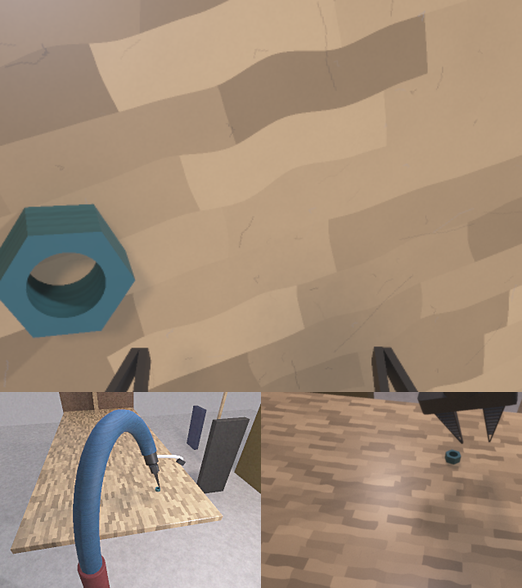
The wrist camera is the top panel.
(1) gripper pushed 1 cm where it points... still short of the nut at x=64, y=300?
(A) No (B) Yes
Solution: (B)
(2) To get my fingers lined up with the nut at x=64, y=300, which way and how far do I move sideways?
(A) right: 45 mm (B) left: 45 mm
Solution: (B)
